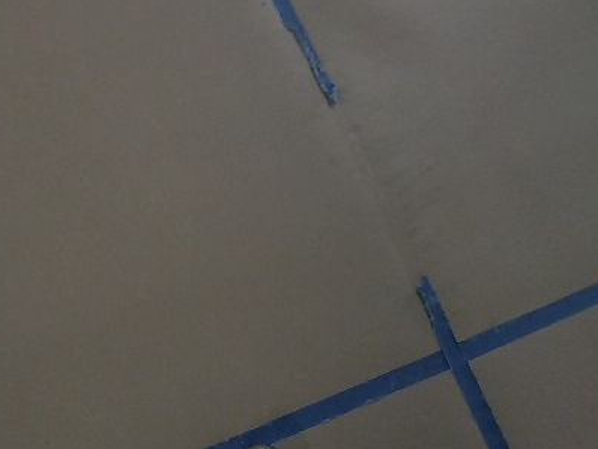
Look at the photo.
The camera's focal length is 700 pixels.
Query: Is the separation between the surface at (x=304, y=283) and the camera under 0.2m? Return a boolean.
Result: False
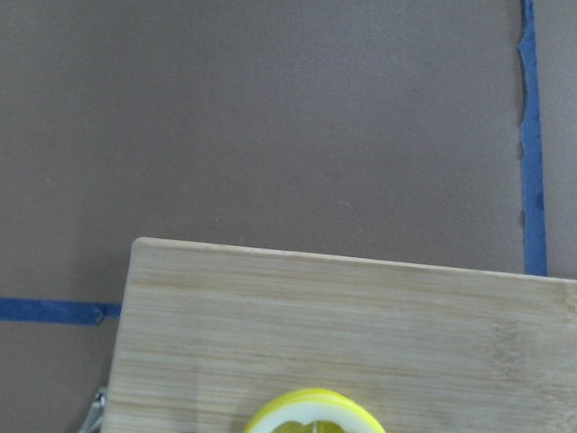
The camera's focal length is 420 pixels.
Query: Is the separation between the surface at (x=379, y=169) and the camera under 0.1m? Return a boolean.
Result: False
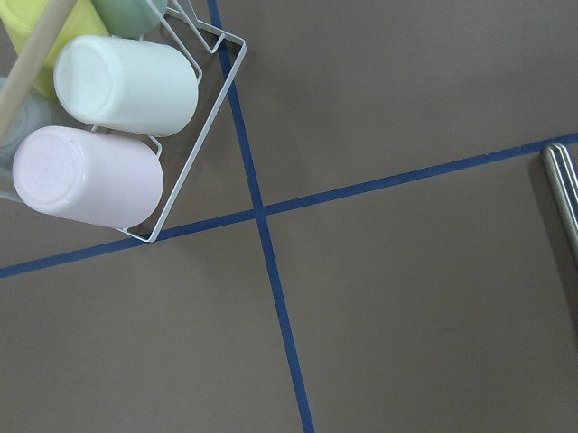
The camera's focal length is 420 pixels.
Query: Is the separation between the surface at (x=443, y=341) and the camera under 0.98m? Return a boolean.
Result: True
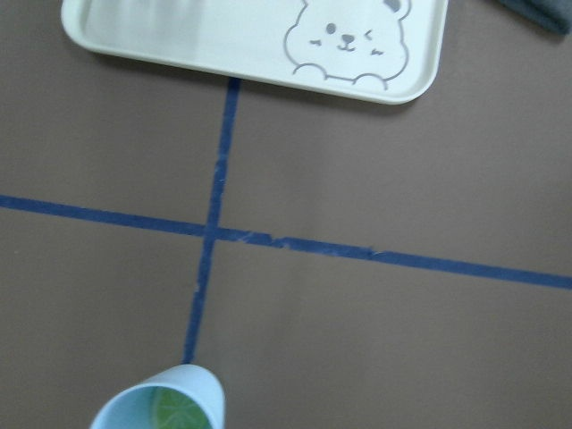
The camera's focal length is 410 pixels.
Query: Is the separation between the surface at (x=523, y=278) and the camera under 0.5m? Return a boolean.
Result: True
